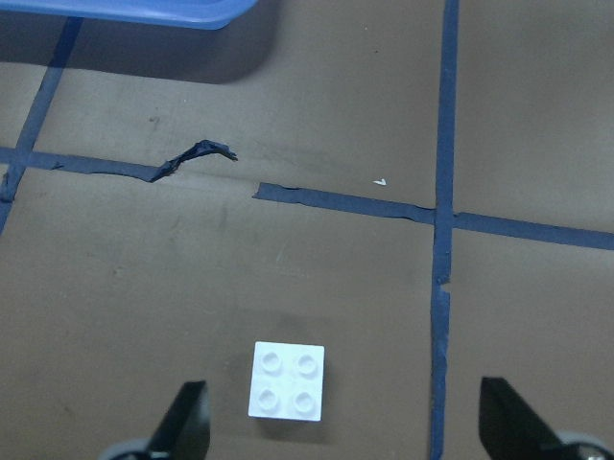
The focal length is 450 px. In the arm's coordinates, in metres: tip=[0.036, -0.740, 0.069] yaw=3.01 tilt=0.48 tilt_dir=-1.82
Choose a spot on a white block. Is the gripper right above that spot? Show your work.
White block: at (289, 369)
Going straight down, the gripper lands at: (327, 393)
Gap right in the picture ≈ -0.019 m
Gap up in the picture ≈ 0.011 m
Picture right, in the arm's axes = (cos(yaw), sin(yaw)) = (cos(3.01), sin(3.01)) = (-0.991, 0.131)
Picture up, in the arm's axes = (-sin(yaw), cos(yaw)) = (-0.131, -0.991)
Move = gap right · picture right + gap up · picture up = -0.019 · (-0.991, 0.131) + 0.011 · (-0.131, -0.991) = (0.017, -0.013) m
Target = tip + move = (0.036, -0.740) + (0.017, -0.013) = (0.053, -0.753) m
Distance to move = √(0.017² + (-0.013)²) = 0.021 m
Lined up (within 0.02 m)? 0.021 ≥ 0.02, so no
